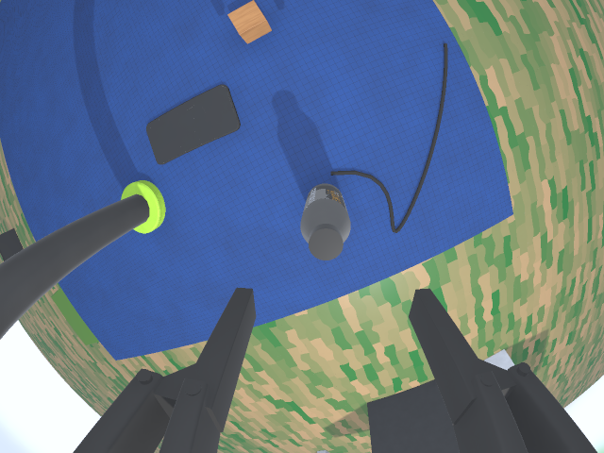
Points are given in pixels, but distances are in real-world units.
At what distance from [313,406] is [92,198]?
6.010 ft

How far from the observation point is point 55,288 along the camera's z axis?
1471mm

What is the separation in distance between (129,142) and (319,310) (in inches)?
44.04

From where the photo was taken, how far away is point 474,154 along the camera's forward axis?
0.324m

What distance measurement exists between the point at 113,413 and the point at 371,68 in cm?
39.5

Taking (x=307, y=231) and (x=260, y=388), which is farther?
(x=260, y=388)

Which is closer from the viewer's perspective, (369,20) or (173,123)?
(369,20)

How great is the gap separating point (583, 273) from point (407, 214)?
203.1 cm

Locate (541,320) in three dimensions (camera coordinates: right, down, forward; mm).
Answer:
(1688, 663, 1198)

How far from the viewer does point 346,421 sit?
5.276 feet

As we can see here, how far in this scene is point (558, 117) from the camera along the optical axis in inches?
31.35

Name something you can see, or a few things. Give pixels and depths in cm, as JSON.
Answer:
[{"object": "phone", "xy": [192, 124], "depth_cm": 33.6}, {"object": "bottle", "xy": [325, 218], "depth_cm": 23.9}, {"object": "block", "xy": [249, 22], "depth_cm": 25.6}]

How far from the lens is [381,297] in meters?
1.196

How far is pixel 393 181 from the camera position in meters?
0.351

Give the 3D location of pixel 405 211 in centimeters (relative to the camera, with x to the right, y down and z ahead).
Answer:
(15.3, -2.2, 36.3)

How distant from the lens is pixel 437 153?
331 millimetres

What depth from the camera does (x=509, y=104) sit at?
2.730 ft

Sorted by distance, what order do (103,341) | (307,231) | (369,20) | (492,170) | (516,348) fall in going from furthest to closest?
(516,348) > (103,341) > (492,170) > (369,20) > (307,231)
